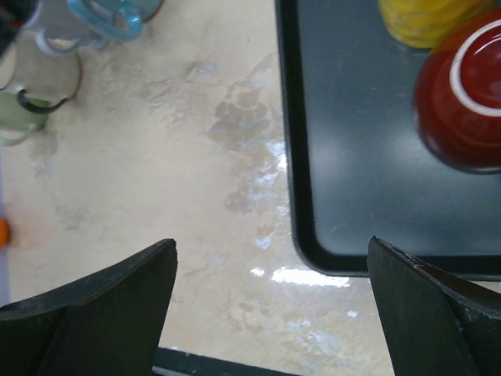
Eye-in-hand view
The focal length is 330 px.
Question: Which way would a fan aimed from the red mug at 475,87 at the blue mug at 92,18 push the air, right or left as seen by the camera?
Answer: left

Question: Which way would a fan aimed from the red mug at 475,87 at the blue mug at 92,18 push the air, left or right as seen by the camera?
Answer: left

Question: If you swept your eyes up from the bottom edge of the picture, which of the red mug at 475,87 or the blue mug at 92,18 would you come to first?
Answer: the red mug

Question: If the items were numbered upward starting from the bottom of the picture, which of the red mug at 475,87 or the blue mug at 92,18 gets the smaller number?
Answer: the red mug

